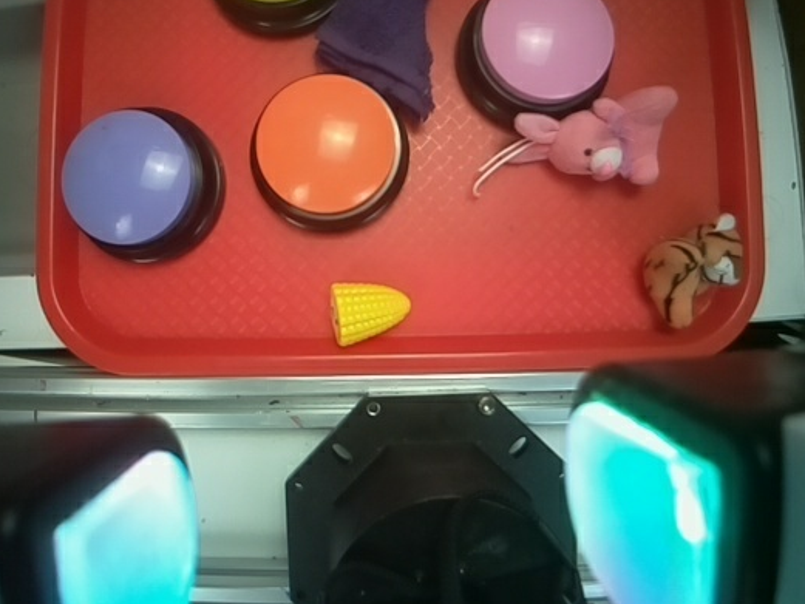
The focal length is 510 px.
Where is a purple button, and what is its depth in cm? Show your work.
Location: (546, 27)
Edges: (481, 37), (614, 37)
Apparent size = 614 − 481 = 133 px
Real size ≈ 7.0 cm
Distance = focal length × real size / apparent size = 510 × 7.0 / 133 = 26.8 cm
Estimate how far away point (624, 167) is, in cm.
27.0
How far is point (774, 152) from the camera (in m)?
0.30
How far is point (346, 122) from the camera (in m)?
0.26
